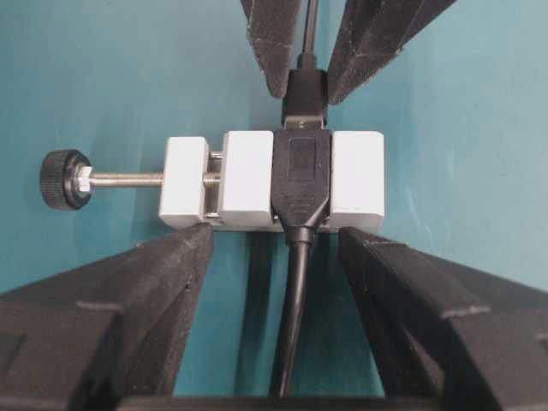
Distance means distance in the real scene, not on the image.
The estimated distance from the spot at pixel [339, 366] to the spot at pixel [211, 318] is 34 mm.
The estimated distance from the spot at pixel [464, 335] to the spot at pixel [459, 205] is 108 mm.
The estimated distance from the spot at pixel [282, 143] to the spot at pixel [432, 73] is 65 mm.
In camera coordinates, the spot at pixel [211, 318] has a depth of 112 mm.
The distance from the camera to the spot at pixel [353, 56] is 135 mm.
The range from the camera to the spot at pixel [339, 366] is 125 mm.
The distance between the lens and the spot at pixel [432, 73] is 182 mm.
